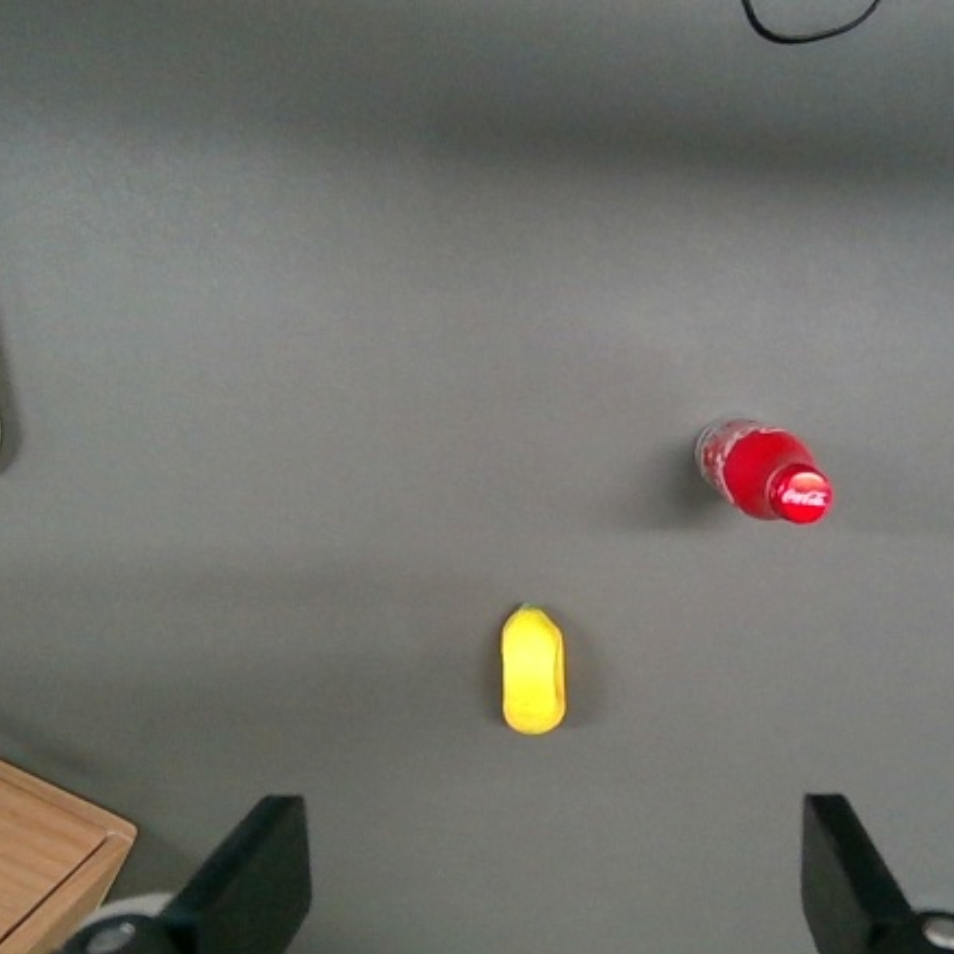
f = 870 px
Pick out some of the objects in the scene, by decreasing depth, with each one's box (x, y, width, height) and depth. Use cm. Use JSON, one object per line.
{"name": "yellow plastic object", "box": [501, 606, 65, 128], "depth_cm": 58.0}
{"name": "red coca-cola bottle", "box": [697, 418, 135, 107], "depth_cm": 46.8}

